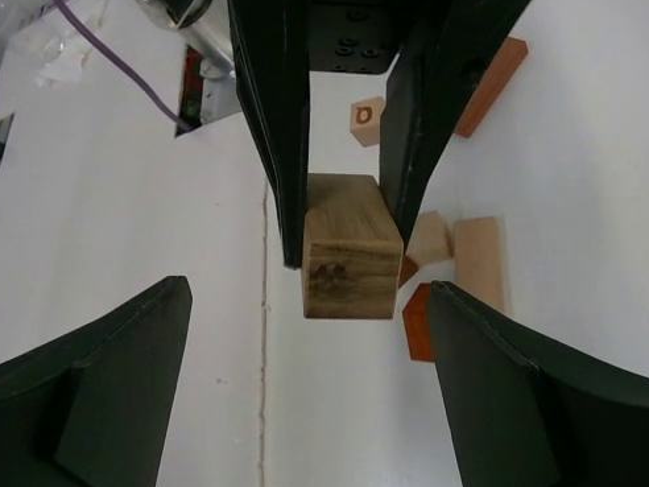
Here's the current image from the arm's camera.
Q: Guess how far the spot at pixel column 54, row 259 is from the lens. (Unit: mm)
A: 637 mm from the camera.
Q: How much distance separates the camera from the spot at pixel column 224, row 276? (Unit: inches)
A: Estimated at 19.3 in.
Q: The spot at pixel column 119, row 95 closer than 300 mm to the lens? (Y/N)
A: N
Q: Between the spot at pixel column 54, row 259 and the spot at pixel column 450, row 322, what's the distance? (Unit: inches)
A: That's roughly 24.6 in.
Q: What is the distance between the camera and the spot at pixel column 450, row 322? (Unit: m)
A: 0.131 m from the camera.
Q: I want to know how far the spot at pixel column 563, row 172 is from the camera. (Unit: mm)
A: It's about 375 mm away.
